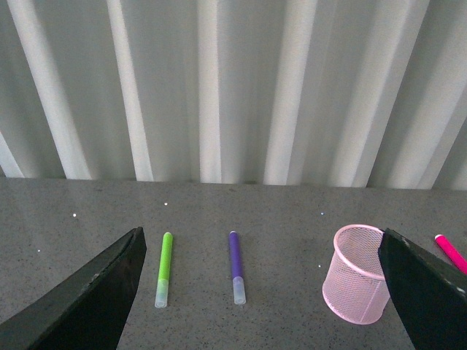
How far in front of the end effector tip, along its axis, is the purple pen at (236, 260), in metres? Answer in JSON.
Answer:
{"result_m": 0.248}
